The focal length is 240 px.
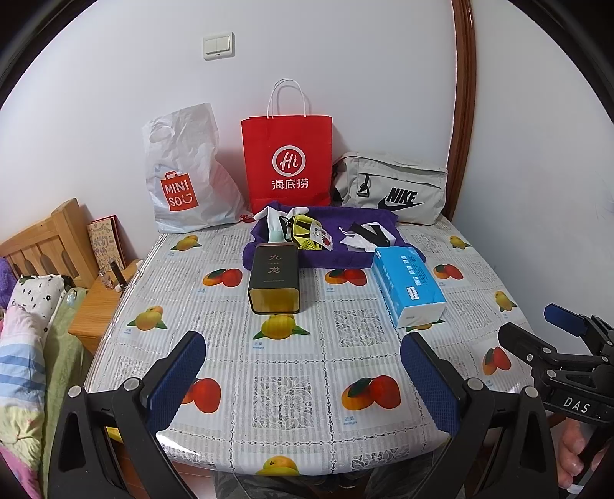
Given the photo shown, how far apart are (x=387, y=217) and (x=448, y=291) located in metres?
0.26

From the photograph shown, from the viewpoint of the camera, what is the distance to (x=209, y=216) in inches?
21.89

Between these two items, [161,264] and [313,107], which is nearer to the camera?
[161,264]

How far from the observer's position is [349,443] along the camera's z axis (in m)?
0.22

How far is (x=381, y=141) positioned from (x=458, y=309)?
56.2 centimetres

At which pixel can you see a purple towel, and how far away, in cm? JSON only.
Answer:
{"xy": [338, 257], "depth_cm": 46.3}

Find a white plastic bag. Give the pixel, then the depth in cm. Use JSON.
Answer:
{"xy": [184, 172], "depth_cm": 45.6}

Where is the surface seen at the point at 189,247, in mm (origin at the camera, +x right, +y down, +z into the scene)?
(-280, -46, 532)

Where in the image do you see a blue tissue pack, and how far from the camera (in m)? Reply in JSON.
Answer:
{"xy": [407, 284], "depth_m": 0.361}

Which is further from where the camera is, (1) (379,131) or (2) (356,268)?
(1) (379,131)

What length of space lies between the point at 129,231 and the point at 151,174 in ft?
1.34

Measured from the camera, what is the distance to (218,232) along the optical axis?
0.58 meters

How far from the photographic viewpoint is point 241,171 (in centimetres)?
67.2

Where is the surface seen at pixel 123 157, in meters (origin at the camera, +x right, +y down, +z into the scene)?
(-0.600, -0.365, 0.555)

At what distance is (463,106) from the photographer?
53.3 centimetres

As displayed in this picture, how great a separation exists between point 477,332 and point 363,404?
0.855 feet

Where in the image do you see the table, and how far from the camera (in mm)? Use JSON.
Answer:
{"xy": [238, 345], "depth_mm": 335}

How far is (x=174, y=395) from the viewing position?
7.2cm

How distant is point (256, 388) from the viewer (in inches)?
11.23

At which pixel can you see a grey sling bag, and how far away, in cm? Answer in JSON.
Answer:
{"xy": [392, 188], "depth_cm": 58.7}

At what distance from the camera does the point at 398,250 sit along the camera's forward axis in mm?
428

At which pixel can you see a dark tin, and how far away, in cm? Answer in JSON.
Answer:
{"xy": [274, 278], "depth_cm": 36.5}
